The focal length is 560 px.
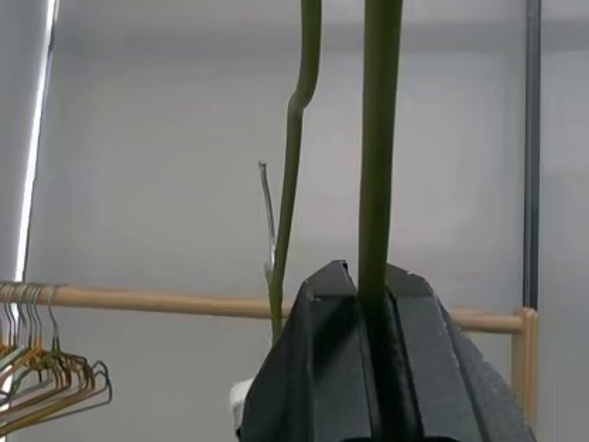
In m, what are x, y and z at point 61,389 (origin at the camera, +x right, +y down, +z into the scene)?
(-0.320, 0.231, 0.755)

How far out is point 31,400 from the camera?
0.705m

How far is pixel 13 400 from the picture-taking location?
0.674 meters

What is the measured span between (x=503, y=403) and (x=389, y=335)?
16 millimetres

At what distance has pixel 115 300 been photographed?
0.744 metres

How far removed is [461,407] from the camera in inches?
2.45

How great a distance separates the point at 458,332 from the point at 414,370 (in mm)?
11

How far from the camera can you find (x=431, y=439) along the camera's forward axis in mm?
59

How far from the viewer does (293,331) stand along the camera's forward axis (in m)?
0.075

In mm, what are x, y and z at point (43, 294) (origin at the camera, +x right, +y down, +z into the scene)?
(-321, 94, 710)

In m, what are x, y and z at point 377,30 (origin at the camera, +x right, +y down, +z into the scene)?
(0.009, -0.022, 0.064)

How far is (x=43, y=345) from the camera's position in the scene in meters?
0.737

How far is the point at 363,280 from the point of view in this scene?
0.079 metres

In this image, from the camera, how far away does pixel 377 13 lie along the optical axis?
63mm

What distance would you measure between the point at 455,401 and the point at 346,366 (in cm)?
1.3
